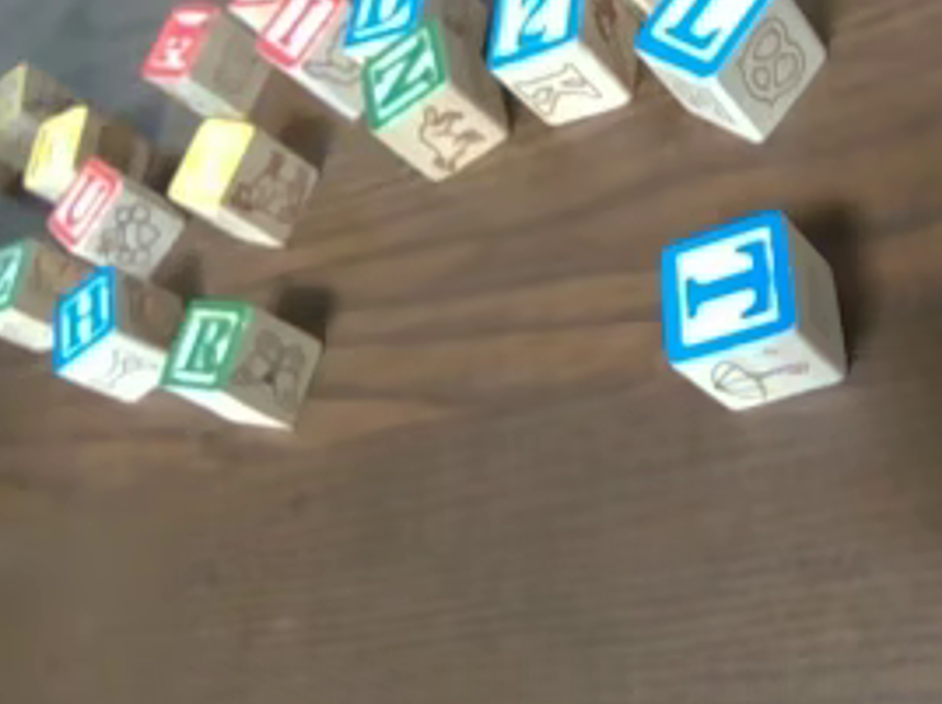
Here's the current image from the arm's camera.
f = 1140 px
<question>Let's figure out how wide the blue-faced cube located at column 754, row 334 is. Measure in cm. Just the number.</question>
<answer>3.9</answer>
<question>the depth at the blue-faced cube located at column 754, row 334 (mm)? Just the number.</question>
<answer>235</answer>
